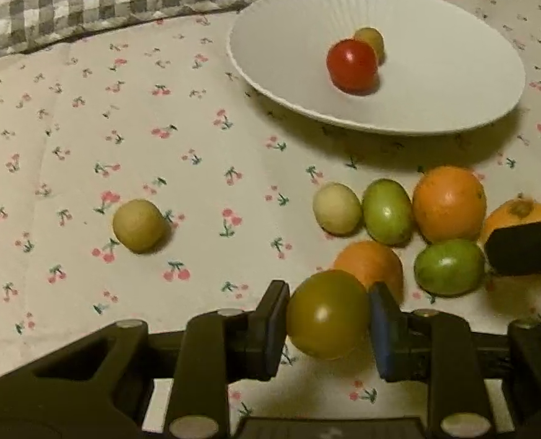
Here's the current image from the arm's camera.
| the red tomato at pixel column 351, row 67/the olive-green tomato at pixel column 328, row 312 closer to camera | the olive-green tomato |
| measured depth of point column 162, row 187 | 26.9 centimetres |
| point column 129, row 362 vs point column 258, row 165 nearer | point column 129, row 362 |
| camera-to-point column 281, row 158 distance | 27.4 centimetres |
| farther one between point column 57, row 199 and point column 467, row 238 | point column 57, row 199 |
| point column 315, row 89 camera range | 30.6 centimetres |
